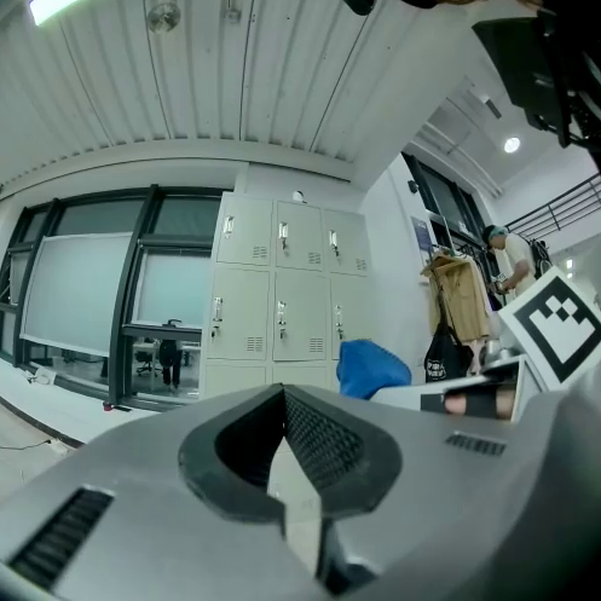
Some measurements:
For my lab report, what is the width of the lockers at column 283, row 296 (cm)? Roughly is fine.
27 cm
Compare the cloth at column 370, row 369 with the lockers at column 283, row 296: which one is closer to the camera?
The cloth
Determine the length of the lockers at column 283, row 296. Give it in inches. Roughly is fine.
17 in
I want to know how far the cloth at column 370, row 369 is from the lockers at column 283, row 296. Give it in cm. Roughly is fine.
75 cm
